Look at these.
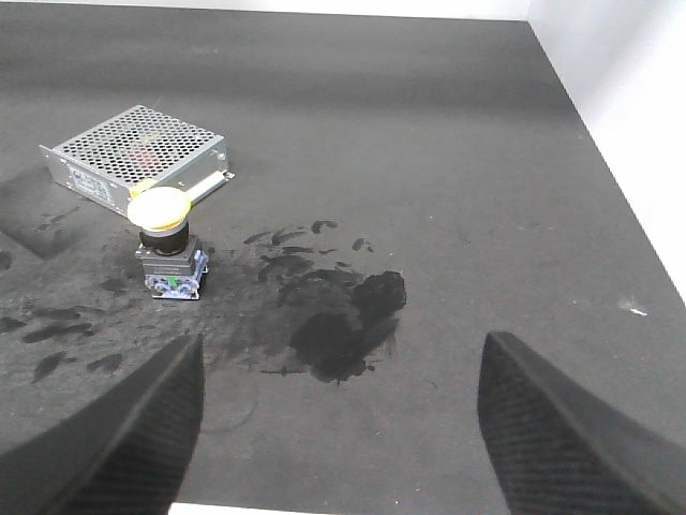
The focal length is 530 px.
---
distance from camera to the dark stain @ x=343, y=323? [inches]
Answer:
14.4 inches
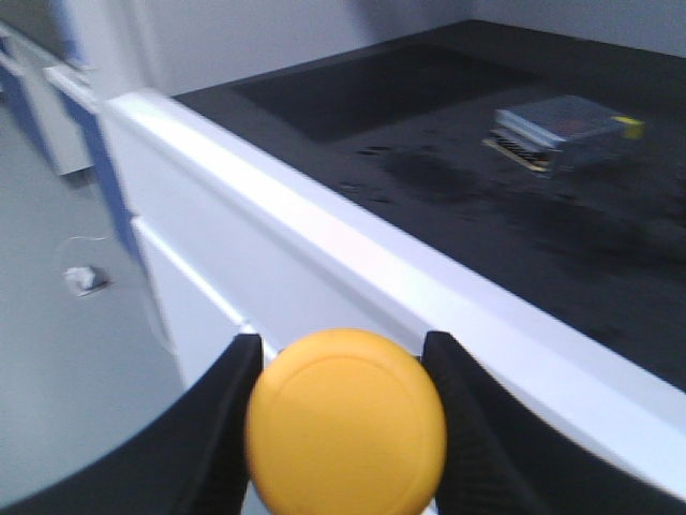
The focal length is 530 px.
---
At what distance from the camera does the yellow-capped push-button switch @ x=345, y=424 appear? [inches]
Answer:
3.7 inches
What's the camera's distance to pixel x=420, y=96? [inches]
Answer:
29.4 inches
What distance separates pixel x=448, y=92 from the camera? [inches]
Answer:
29.8 inches
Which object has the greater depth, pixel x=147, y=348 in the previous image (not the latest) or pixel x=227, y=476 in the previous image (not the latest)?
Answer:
pixel x=147, y=348 in the previous image (not the latest)
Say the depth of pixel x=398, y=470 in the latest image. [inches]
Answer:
3.6 inches
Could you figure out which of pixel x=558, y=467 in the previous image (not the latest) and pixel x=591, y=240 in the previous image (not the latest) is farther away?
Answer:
pixel x=591, y=240 in the previous image (not the latest)
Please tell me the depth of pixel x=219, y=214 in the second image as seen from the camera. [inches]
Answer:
21.4 inches
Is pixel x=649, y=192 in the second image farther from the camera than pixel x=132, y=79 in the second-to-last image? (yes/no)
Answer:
no
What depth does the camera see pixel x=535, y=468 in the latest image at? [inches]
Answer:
2.7 inches
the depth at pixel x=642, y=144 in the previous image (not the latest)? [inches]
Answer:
18.1 inches
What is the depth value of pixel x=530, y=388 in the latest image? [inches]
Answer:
11.5 inches
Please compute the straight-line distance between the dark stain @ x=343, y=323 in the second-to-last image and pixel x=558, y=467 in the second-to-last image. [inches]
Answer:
11.2 inches
